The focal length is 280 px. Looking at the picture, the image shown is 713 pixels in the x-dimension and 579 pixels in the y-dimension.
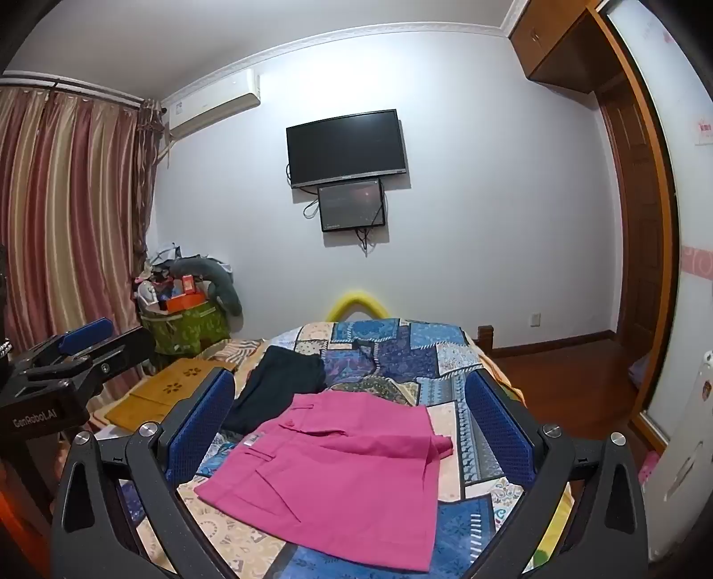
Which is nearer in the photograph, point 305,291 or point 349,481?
point 349,481

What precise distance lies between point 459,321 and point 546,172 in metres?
1.233

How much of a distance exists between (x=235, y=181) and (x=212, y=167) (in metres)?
0.276

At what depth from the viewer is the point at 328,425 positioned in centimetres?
48.1

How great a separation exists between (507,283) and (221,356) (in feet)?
5.690

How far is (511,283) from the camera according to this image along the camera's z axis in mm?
1602

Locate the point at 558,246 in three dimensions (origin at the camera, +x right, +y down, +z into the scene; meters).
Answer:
(1.448, -0.340, 1.481)

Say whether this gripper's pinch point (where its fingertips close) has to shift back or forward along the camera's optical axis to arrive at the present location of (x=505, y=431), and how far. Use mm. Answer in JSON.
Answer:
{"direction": "back", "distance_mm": 49}

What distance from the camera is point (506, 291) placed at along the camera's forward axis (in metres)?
1.620

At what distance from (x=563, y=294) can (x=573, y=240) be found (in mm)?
402

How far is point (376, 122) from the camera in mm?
1451

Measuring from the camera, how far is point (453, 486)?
0.323 m

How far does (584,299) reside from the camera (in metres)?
1.518

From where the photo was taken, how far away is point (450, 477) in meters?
0.344

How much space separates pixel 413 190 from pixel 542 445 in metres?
1.703

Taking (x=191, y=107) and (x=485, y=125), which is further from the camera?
(x=191, y=107)

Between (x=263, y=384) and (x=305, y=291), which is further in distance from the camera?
(x=305, y=291)

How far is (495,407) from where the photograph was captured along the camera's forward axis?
0.090 m

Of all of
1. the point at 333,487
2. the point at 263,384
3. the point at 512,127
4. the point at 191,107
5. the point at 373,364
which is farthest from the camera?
the point at 191,107

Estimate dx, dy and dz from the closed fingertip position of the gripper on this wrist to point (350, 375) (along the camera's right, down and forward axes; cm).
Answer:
(0.5, 19.0, 62.9)

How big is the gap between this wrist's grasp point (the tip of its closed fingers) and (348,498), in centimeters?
27.5

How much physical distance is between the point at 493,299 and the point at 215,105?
2.437 meters

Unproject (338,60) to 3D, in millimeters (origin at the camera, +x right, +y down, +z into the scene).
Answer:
(-77, -1675, 1426)

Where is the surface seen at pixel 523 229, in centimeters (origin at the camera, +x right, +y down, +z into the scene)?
(114.6, -43.3, 150.6)

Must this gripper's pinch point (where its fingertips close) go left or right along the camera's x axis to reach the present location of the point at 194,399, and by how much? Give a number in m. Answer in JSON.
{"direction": "left", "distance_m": 0.061}

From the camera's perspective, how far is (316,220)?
5.660 feet

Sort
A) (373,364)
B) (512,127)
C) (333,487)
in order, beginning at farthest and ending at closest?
(512,127) → (373,364) → (333,487)
